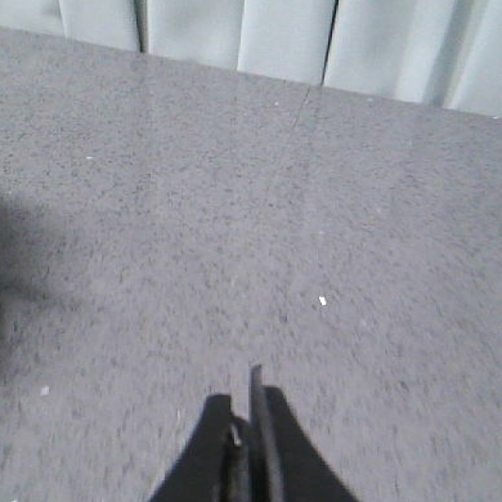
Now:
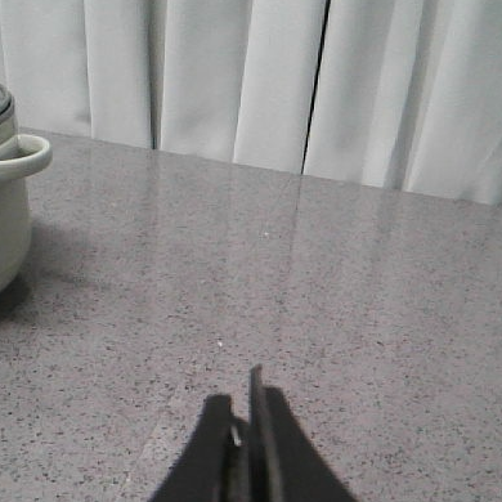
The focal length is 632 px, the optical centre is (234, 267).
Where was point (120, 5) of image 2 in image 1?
out of view
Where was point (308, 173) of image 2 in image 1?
[329, 84]
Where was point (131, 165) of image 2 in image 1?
[113, 83]
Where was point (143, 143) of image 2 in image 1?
[128, 44]
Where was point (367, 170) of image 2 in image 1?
[402, 83]
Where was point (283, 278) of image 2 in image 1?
[291, 276]
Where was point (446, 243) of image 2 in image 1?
[492, 201]
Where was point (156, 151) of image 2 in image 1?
[144, 55]
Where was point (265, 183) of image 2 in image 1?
[276, 106]
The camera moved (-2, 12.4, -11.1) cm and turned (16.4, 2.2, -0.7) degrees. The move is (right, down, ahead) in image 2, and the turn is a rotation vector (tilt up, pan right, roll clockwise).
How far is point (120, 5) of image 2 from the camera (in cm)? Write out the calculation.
In image 1: out of view, so can't triangulate
Depth by eye ≈ 76.0 cm
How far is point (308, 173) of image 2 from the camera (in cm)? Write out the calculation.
In image 1: (329, 84)
Lens distortion: small
Without the rotation = (329, 84) rotated by (-16.4, -2.2, 0.7) degrees = (302, 271)
Shift in y = 271 − 173 = 98 px
Pixels from centre = 271 − 267 = 4 px
Depth = (focal length × move down − pixels from centre × move ahead) / shift = (632 × 12.4 − 4 × (-11.1)) / 98 = (7836.8 − (-44.4)) / 98 = 7881.2 / 98 = 80.4 cm
